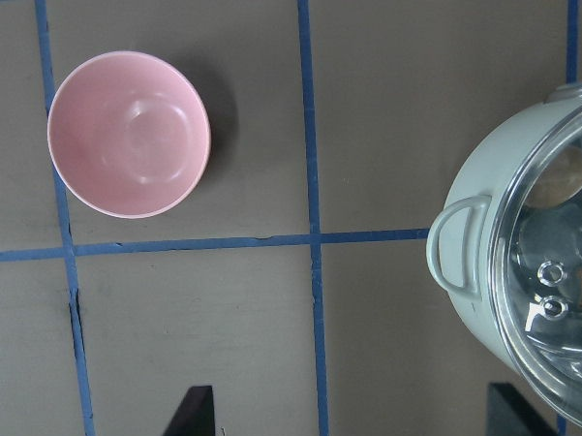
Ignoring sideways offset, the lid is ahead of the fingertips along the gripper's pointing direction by 228 mm.
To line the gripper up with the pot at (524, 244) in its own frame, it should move 172 mm to the right and 24 mm up.
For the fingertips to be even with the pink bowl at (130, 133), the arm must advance 266 mm.
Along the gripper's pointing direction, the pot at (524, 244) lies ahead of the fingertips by 232 mm.
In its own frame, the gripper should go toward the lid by 197 mm to the right and 2 mm up.
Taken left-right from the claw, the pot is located 172 mm to the right.
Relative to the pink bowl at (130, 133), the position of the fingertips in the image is lower.
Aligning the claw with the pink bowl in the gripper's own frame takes 181 mm to the left and 123 mm up.
